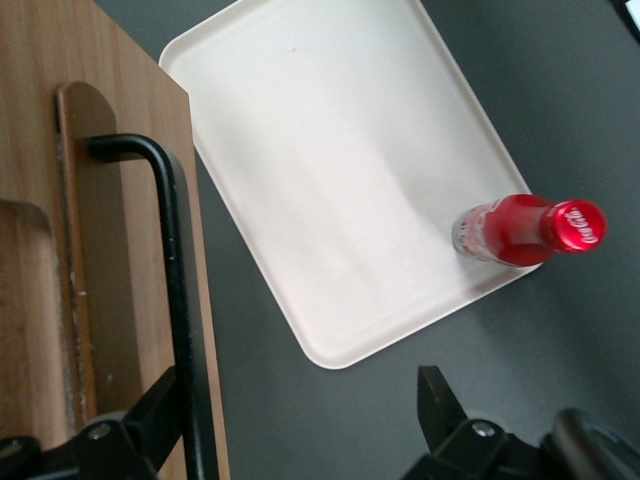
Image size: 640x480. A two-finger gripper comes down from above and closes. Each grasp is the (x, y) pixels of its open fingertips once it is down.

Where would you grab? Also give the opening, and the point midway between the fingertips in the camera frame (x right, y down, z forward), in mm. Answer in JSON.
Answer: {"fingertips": [[535, 275], [564, 182]], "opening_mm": 59, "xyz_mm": [137, -7, 232]}

